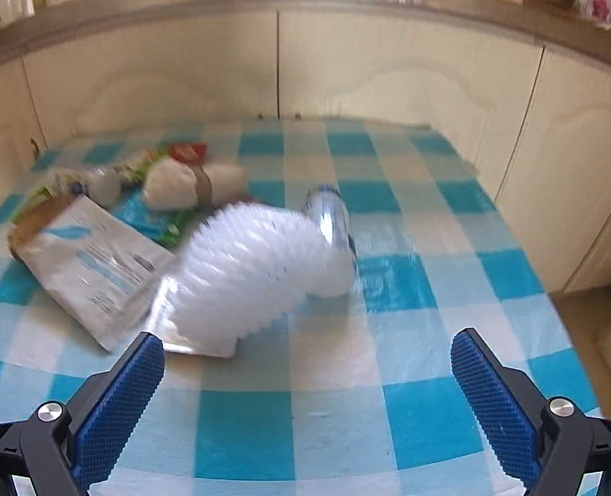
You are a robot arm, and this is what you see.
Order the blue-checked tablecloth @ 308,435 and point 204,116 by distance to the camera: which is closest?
blue-checked tablecloth @ 308,435
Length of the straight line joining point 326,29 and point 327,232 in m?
0.306
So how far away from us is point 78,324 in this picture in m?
0.220
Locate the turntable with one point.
Not in this picture.
